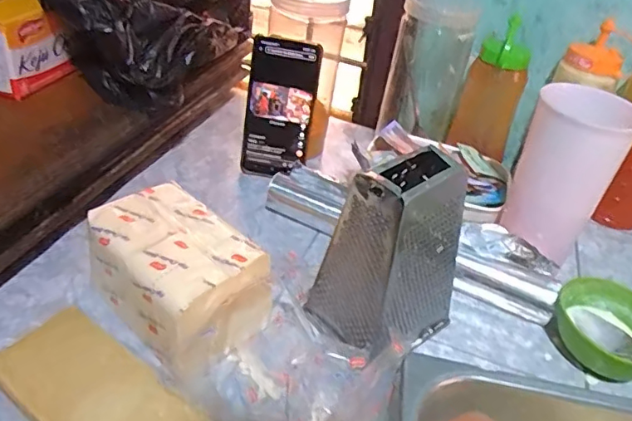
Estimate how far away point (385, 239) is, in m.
0.389
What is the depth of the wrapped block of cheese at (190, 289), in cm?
43.4
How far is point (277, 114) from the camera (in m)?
0.604
